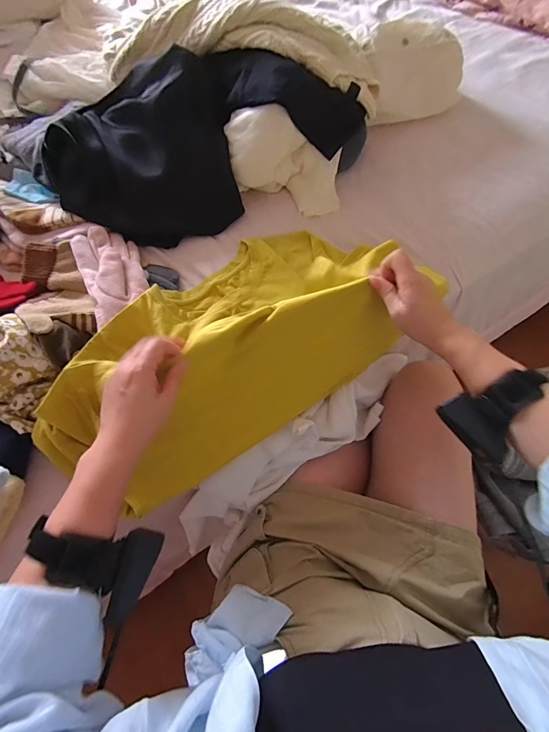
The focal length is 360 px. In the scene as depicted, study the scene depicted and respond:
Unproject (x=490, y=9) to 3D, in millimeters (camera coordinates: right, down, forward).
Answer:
(493, -812, 828)

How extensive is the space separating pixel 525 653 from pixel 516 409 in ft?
0.65

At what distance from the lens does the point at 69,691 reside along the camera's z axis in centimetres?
25.7

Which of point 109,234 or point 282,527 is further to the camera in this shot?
point 109,234

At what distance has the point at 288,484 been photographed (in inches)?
20.41

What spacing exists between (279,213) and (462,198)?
0.31 meters

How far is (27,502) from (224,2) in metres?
0.77

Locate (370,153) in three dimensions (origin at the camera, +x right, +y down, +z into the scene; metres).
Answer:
(0.176, -0.390, 0.668)

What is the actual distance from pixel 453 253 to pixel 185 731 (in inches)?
24.61

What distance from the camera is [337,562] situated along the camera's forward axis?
17.16 inches

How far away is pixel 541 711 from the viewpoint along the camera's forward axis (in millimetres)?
180

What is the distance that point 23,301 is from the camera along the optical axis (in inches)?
20.32

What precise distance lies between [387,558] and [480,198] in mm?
590

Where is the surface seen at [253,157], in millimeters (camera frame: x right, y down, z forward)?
(-33, -330, 577)

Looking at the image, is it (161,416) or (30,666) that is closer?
(30,666)

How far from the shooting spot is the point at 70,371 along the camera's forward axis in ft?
1.40

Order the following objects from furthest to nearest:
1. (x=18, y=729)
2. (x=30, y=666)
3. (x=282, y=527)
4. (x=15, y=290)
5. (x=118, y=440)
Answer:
(x=15, y=290) → (x=282, y=527) → (x=118, y=440) → (x=30, y=666) → (x=18, y=729)

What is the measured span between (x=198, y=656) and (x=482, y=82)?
42.88 inches

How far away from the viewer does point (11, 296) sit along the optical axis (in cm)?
52.0

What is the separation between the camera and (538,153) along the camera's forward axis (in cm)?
65.6

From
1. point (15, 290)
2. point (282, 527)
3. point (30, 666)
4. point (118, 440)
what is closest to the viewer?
point (30, 666)

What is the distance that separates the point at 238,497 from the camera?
53.6cm

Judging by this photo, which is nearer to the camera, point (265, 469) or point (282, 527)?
point (282, 527)
